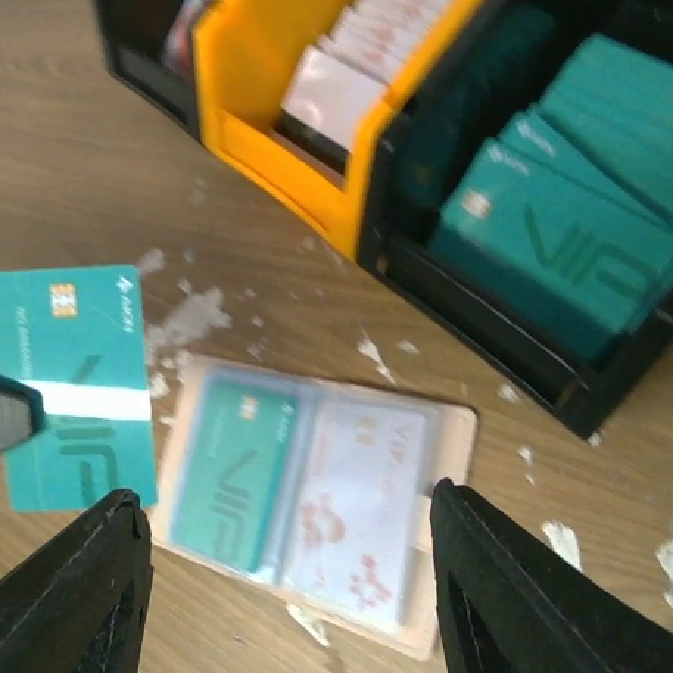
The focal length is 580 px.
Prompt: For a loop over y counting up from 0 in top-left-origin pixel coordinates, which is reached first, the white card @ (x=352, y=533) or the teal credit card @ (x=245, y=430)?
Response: the teal credit card

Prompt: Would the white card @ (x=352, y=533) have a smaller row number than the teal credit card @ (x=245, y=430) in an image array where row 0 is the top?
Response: no

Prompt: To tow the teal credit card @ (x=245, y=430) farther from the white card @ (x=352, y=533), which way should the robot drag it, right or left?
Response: left

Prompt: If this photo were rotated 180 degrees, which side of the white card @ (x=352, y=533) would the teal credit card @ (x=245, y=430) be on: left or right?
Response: right

